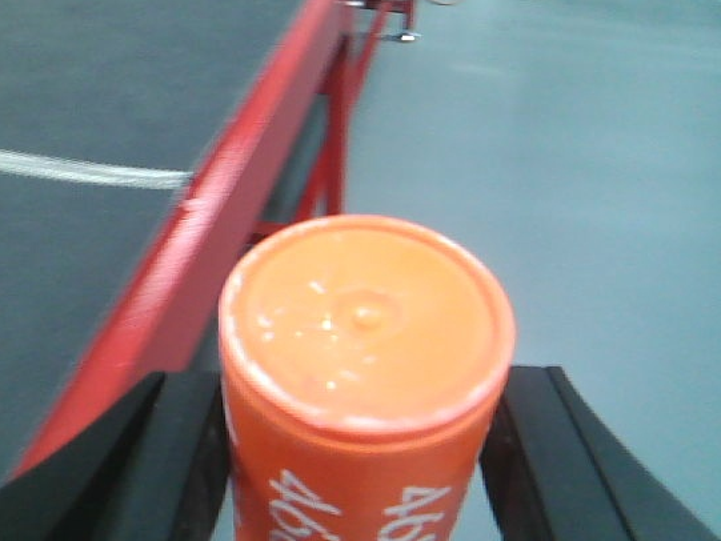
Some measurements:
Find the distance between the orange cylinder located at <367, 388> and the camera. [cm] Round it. About 9 cm
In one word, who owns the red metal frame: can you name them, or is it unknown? Unknown
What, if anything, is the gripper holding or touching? The gripper is holding an orange cylinder with white markings on its side.
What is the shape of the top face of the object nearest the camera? Round, like a disc
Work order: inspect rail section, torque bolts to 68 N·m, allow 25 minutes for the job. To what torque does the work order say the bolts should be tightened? The bolts should be tightened to 68 N·m.
